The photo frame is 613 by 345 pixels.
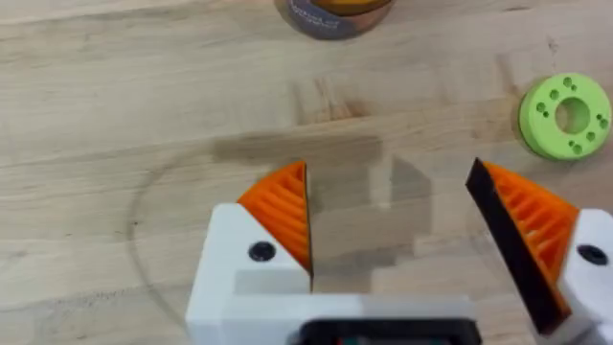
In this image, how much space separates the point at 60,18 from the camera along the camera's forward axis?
10.37 inches

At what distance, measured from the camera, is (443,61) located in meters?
0.29

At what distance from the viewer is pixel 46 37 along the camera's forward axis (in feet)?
0.86

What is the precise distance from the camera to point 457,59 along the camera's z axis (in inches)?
11.49

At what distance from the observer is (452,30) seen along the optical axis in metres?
0.29
